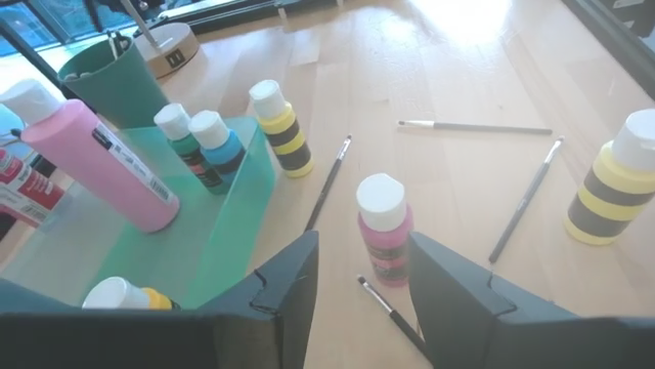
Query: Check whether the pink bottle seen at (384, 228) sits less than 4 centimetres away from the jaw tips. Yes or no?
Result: no
